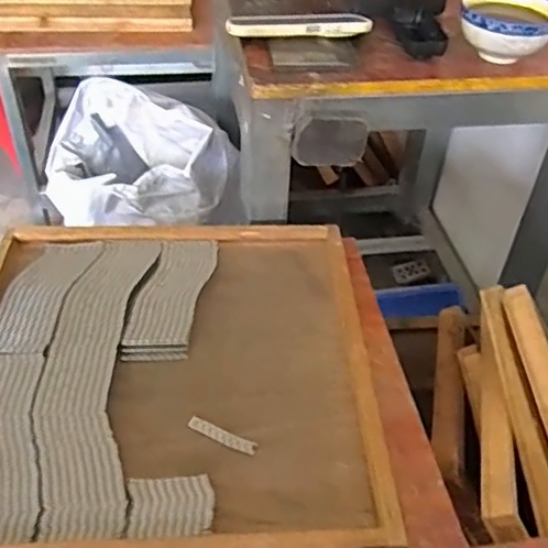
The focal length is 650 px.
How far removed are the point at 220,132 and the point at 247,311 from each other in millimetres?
491

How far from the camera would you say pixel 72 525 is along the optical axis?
0.53 metres

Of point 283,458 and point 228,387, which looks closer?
point 283,458

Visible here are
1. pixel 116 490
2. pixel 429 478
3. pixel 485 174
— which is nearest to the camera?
pixel 116 490

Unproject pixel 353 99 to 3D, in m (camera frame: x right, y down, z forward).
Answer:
(0.090, -0.196, 0.720)

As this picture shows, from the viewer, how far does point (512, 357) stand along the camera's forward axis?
69.6 cm

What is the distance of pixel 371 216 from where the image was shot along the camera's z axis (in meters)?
1.59

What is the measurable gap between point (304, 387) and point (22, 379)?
0.27 m

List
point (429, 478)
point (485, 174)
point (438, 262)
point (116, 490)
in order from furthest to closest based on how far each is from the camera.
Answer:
point (438, 262) → point (485, 174) → point (429, 478) → point (116, 490)

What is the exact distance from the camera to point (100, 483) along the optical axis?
0.55 metres

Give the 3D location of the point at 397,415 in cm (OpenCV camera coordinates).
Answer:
(12.5, 14.2, 66.2)

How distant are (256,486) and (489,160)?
0.90 metres

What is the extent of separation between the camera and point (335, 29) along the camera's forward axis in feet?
2.46

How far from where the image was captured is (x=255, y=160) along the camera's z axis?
763 millimetres

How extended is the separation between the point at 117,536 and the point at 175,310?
24.7cm

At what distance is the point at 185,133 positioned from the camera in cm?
114.7

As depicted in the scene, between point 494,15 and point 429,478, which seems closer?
point 429,478

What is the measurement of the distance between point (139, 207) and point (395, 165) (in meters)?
0.75

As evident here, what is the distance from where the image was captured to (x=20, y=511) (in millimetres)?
534

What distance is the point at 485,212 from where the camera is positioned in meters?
1.28

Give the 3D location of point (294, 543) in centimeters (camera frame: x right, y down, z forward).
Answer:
(1.6, 20.8, 51.4)

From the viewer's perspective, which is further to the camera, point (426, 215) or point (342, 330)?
point (426, 215)

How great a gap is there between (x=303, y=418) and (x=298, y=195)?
917mm
